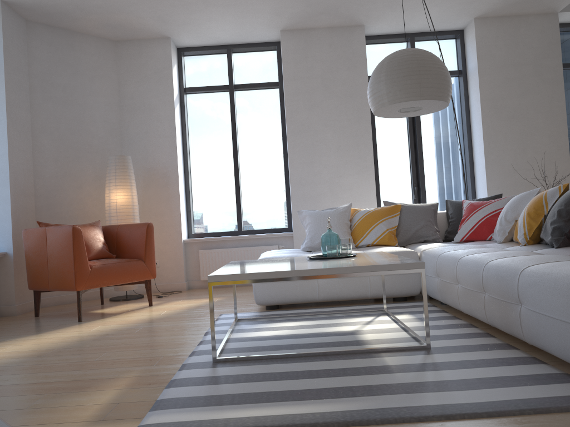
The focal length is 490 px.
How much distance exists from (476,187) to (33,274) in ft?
16.3

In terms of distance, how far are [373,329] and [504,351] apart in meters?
0.81

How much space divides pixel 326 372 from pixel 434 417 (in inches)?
24.8

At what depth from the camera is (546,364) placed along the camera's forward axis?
2099 millimetres

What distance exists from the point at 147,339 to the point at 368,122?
3.75 metres

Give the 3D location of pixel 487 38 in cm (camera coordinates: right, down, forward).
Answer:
(239, -208, 584)

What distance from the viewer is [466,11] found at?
566 cm

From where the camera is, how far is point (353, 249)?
14.6 feet

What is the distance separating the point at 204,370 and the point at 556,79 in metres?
5.52

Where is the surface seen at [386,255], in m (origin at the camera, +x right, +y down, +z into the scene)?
(0.64, 0.26, 3.11)

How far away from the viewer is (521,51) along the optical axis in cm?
583

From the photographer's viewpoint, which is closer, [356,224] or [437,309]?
[437,309]

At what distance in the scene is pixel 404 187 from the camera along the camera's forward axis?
6256 mm

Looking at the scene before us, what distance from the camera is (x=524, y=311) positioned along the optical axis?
223 cm

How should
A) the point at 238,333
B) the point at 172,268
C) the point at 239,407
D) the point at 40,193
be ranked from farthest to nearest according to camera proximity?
the point at 172,268
the point at 40,193
the point at 238,333
the point at 239,407

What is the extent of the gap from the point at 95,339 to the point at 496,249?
106 inches

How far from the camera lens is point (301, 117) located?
5816 mm

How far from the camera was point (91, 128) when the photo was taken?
5.57 metres

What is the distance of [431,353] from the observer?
237 centimetres

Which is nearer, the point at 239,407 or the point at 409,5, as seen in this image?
the point at 239,407

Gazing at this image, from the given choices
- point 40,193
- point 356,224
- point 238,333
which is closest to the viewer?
point 238,333

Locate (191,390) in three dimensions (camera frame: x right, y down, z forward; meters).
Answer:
(-0.39, 0.73, 2.05)

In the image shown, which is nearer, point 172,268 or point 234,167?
point 172,268
